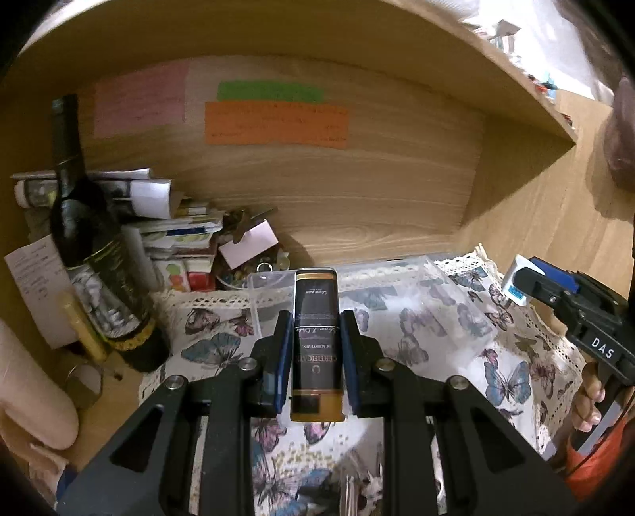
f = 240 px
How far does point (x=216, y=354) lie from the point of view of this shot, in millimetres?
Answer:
Roughly 242 mm.
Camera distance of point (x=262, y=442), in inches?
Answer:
6.8 in or so.
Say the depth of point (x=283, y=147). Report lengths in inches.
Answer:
About 12.5 in.
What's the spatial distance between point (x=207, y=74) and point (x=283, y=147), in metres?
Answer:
Best guess: 0.154 m.
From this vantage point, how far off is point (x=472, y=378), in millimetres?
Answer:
I'd estimate 243 mm.
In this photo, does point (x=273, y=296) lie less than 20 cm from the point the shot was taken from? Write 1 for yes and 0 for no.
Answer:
0
